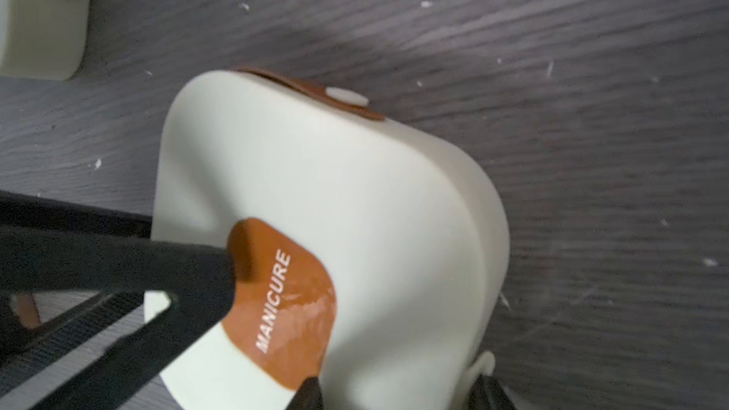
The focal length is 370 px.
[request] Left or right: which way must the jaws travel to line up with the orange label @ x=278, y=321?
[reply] Left for the orange label @ x=278, y=321.
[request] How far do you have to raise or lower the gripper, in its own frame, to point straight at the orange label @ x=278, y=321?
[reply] I'd say 1.3 cm up.
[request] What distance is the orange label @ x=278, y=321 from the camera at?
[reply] It's 9.7 cm away.
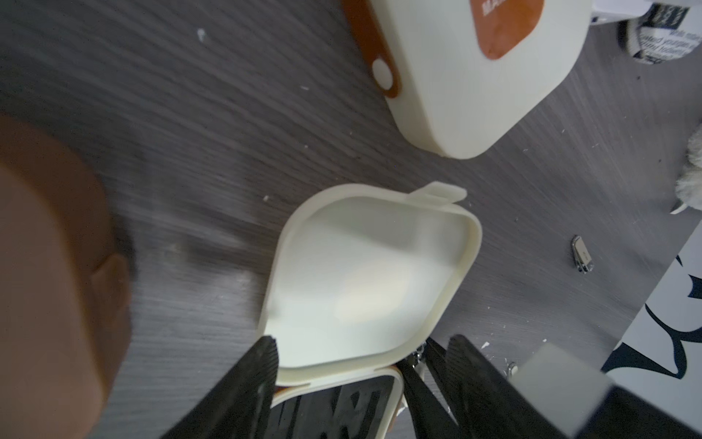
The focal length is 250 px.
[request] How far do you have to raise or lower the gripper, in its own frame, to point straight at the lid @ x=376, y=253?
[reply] I'd say 1.7 cm up.
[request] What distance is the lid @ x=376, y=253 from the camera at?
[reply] It's 12.0 cm away.
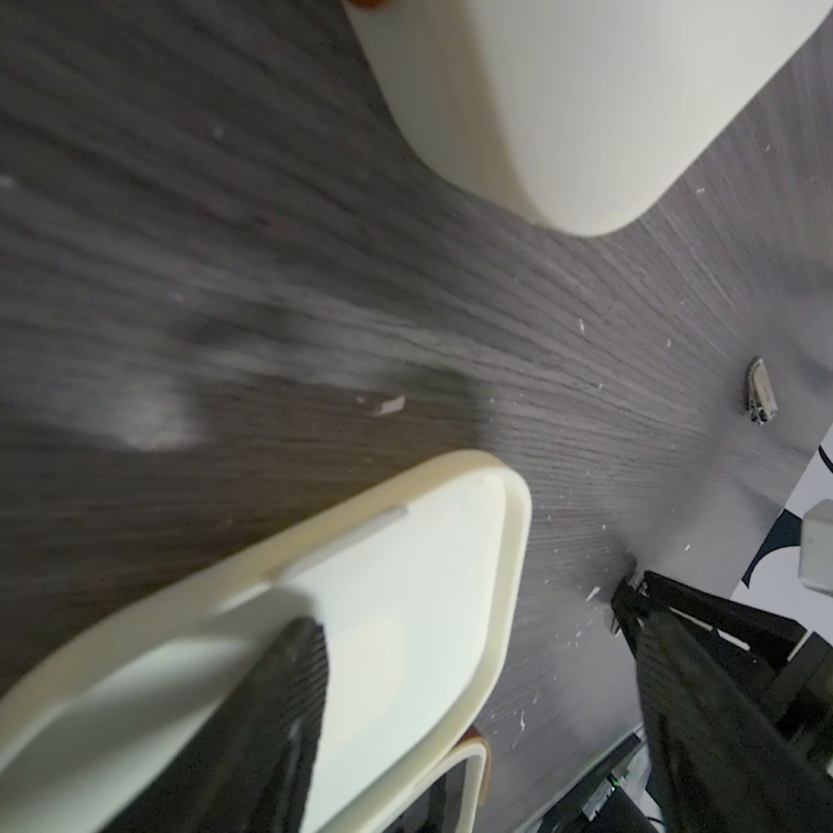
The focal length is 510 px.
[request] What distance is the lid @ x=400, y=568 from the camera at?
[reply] It's 11.2 cm away.
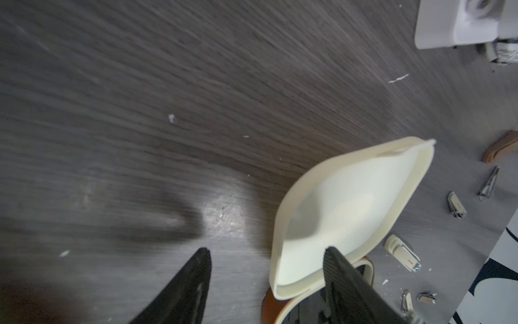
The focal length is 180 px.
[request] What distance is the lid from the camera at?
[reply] It's 11.1 cm away.
